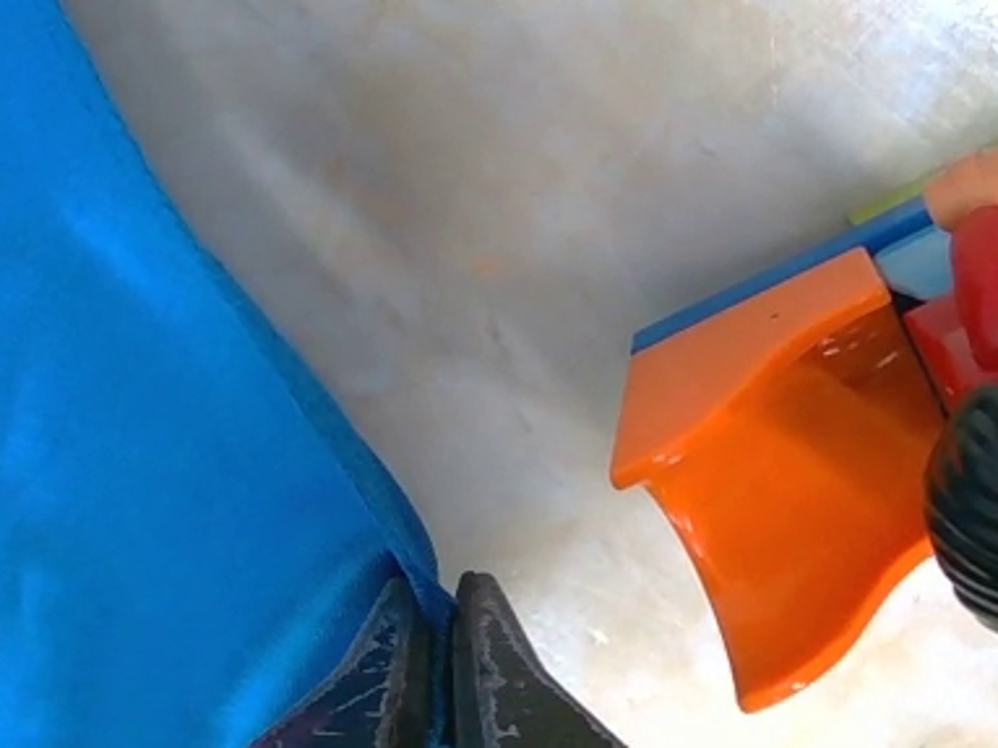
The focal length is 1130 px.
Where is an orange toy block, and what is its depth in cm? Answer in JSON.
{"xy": [780, 405], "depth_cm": 11.8}
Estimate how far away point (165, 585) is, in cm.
19.4
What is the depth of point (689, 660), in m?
0.184
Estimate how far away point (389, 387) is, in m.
0.176
